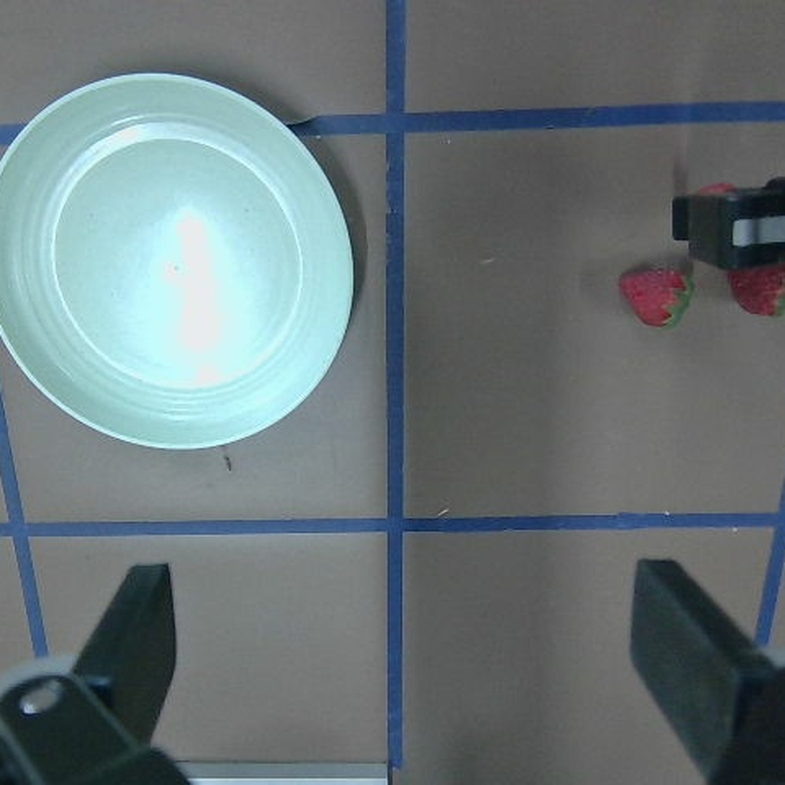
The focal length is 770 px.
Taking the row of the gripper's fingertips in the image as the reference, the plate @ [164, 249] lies above it.
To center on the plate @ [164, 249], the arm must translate left.
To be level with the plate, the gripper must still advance 273 millimetres.
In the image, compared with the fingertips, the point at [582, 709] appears lower.
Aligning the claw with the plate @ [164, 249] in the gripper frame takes 117 millimetres to the left and 60 millimetres up.
